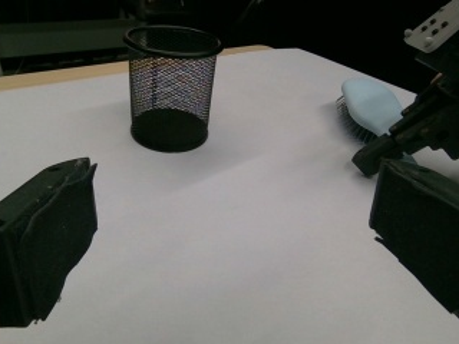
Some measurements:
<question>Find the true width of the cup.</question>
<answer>7.4 cm</answer>
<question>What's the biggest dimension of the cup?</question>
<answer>12.5 cm</answer>
